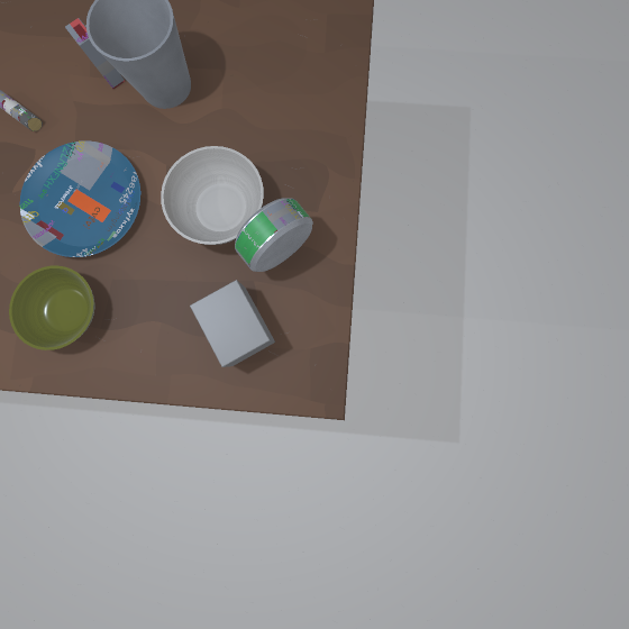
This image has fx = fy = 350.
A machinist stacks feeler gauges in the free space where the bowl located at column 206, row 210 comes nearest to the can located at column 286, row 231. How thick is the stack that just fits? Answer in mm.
Approximately 8 millimeters
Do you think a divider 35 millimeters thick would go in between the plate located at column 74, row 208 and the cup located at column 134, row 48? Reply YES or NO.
YES
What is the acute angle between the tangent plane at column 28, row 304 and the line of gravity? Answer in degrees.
Approximately 37 degrees
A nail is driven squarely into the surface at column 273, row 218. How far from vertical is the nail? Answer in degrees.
Approximately 8 degrees
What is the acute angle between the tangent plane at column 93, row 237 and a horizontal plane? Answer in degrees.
Approximately 1 degree
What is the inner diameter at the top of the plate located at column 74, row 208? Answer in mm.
Approximately 144 millimeters
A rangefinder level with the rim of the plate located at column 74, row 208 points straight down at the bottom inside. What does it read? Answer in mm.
Approximately 9 millimeters
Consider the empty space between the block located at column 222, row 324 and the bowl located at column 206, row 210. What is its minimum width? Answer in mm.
Approximately 46 millimeters
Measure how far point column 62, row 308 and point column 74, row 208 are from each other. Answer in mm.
Approximately 124 millimeters
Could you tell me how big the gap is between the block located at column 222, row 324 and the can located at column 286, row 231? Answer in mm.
Approximately 18 millimeters
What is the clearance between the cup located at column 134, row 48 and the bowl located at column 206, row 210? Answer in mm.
Approximately 86 millimeters
